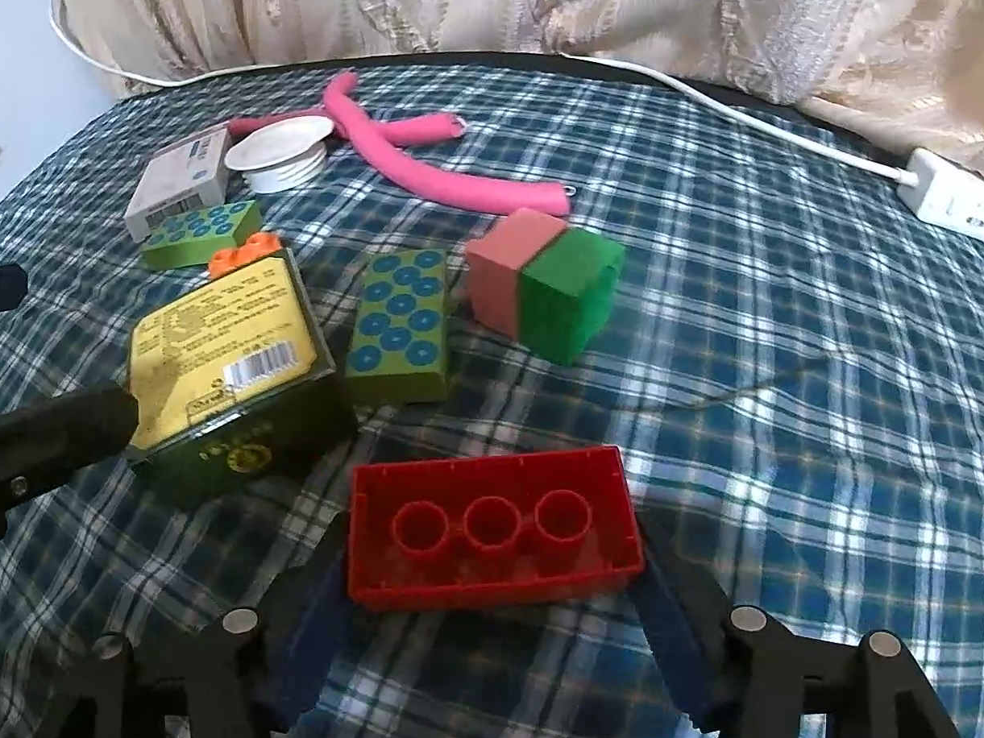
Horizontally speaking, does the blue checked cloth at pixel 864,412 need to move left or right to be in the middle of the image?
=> Left.
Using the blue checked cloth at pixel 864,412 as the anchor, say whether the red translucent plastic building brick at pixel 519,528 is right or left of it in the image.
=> Left.
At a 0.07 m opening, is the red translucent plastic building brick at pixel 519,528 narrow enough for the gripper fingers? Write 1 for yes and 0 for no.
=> 1
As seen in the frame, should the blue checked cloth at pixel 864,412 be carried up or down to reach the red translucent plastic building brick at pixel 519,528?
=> Down.
